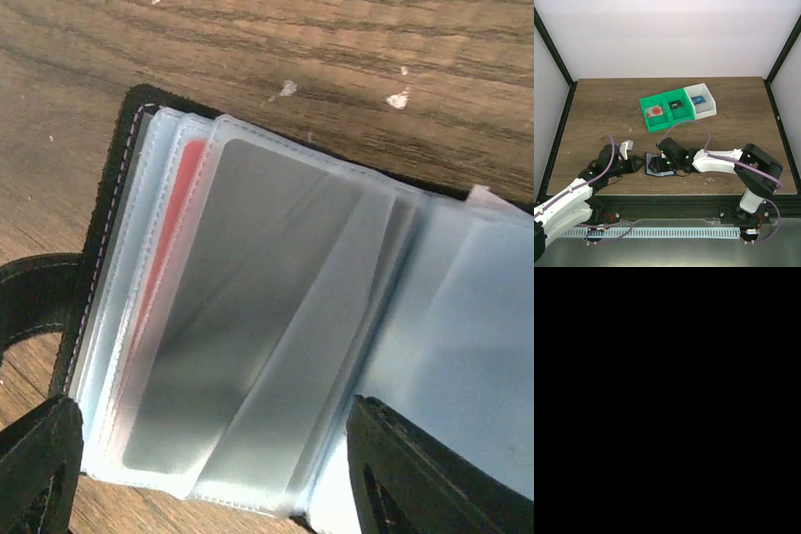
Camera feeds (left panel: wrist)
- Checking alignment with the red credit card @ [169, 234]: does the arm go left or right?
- left
